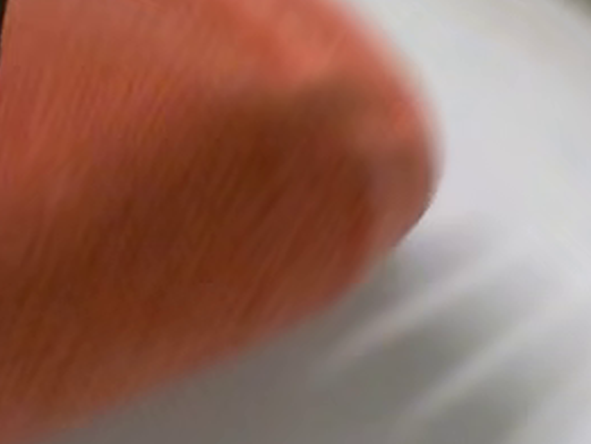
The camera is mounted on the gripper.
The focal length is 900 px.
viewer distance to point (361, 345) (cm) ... 23.3
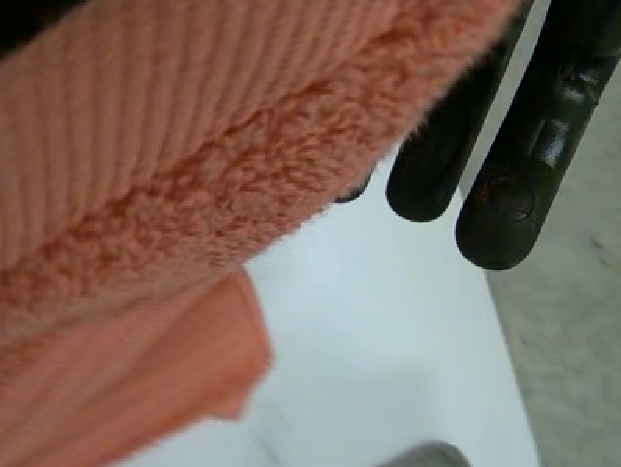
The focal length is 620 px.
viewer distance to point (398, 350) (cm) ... 42.2
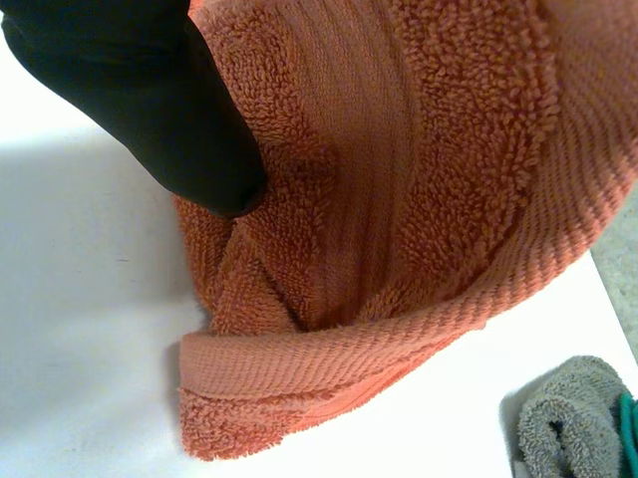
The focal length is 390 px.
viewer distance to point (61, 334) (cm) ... 12.0
